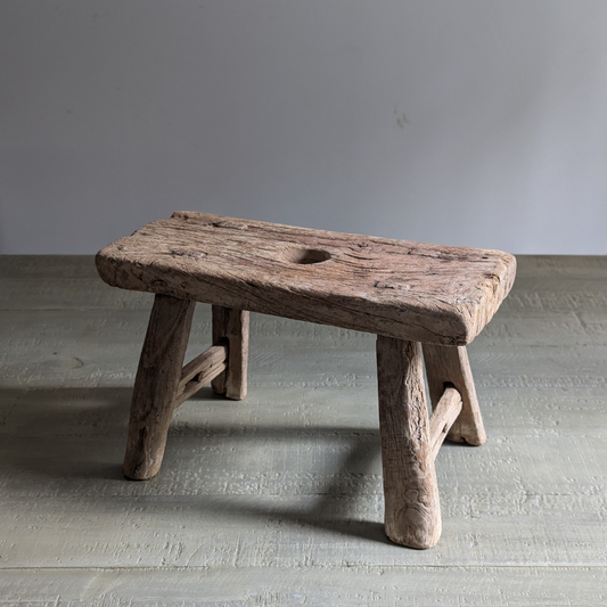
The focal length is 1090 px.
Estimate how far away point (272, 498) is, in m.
1.090
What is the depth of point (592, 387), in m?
1.307
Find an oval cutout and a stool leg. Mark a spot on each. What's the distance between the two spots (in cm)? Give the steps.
Oval cutout: at (305, 255), depth ≈ 112.6 cm
Stool leg: at (407, 445), depth ≈ 101.4 cm
Gap in the image plane ≈ 20.6 cm
Depth gap = 112.6 - 101.4 = 11.2 cm
Straight-line distance = sqrt(gap in the image plane^2 + depth gap^2) = sqrt(20.6^2 + 11.2^2) = 23.4 cm
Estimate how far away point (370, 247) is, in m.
1.119
